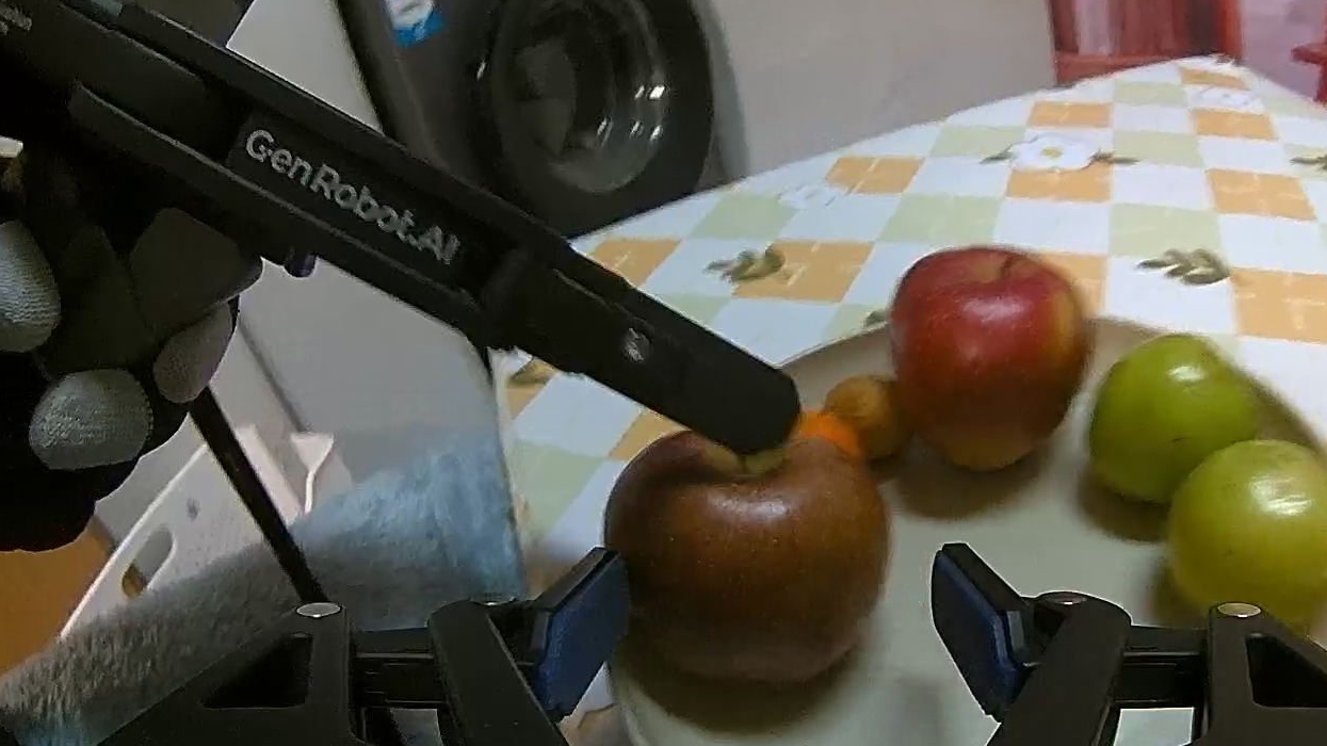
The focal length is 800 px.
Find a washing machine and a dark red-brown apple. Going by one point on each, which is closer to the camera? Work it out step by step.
Washing machine: pixel (523, 20), depth ≈ 89.5 cm
Dark red-brown apple: pixel (985, 324), depth ≈ 20.3 cm
Depths: 20.3 < 89.5
Answer: dark red-brown apple
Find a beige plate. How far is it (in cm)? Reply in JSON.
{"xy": [896, 709], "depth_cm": 17.6}
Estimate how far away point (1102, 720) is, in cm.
6.9
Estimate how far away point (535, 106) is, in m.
1.129
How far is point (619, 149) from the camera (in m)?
1.167
